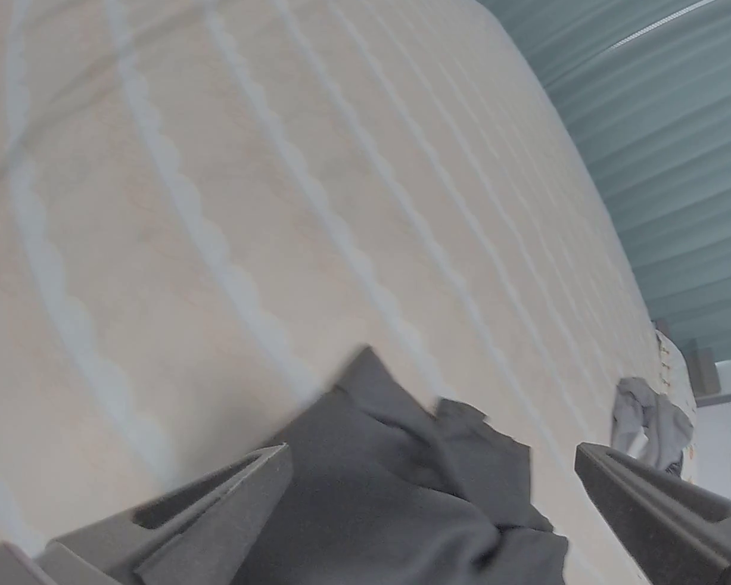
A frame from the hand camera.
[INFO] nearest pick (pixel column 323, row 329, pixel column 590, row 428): Pixel column 323, row 329.
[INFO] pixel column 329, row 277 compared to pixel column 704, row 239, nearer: Pixel column 329, row 277.
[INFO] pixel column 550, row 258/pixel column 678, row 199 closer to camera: Pixel column 550, row 258.
